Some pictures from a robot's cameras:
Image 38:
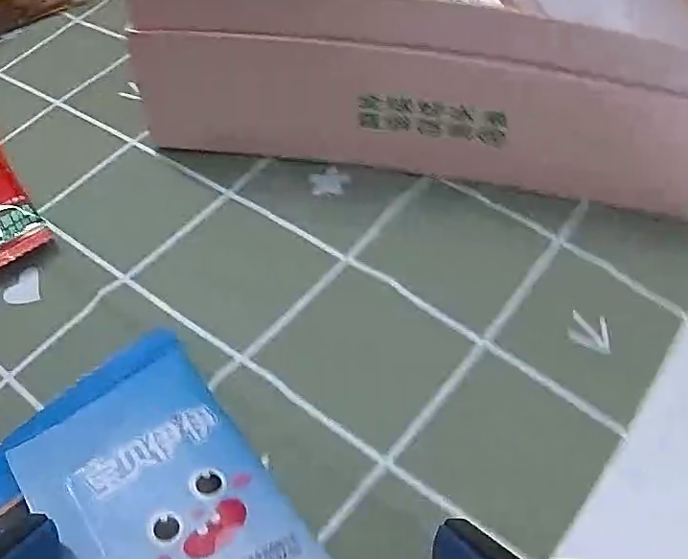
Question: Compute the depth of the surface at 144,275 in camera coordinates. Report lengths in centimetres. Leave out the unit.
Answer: 21.5

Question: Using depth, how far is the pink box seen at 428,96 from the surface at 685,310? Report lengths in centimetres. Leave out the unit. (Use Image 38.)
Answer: 10.5

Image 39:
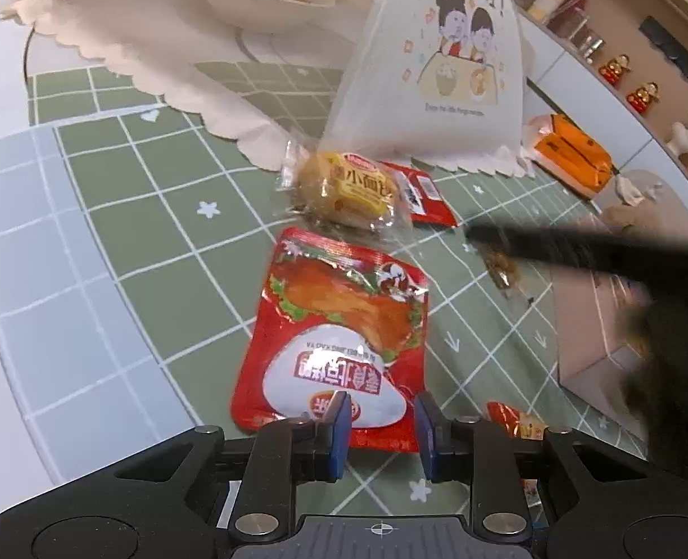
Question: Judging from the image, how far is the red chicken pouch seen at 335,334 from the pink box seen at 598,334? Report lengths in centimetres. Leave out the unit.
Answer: 22.4

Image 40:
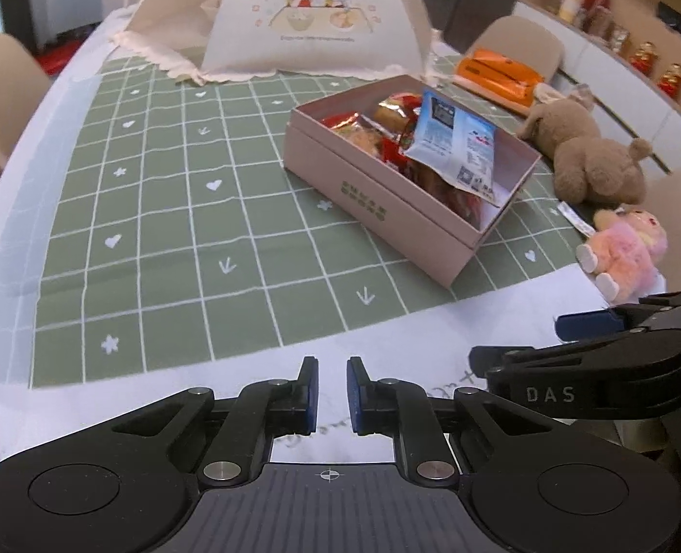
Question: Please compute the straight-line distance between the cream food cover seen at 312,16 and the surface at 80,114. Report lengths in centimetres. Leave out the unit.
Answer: 37.8

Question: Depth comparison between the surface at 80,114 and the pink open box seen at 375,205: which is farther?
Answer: surface at 80,114

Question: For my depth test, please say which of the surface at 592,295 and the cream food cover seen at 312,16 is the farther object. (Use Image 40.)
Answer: cream food cover seen at 312,16

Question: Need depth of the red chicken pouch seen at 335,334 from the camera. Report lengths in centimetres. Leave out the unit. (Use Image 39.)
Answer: 20.8

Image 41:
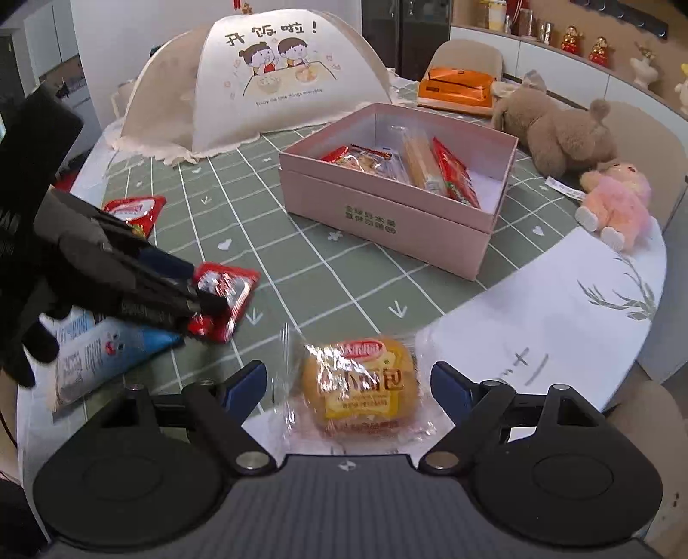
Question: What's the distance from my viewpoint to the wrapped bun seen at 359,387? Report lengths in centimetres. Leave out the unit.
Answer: 16.7

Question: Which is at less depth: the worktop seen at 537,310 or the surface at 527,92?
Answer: worktop seen at 537,310

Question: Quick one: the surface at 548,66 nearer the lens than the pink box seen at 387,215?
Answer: no

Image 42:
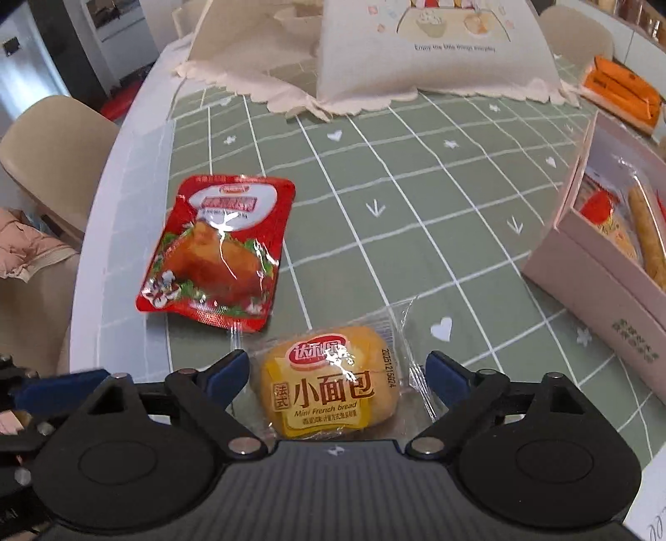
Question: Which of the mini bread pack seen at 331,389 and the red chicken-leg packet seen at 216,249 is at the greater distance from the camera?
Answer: red chicken-leg packet

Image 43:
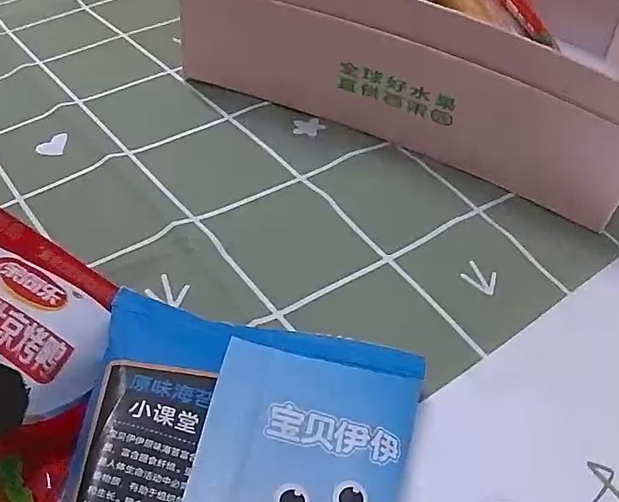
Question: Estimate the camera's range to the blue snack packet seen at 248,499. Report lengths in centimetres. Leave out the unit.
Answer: 12.5

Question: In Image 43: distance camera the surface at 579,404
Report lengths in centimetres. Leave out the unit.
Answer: 19.4

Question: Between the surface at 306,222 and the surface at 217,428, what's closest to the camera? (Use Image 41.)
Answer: surface at 217,428

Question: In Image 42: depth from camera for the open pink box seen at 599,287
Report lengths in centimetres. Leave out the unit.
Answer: 13.8

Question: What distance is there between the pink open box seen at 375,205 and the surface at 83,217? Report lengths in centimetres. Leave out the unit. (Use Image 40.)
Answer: 27.1

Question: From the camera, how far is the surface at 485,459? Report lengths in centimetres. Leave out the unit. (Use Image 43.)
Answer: 17.6

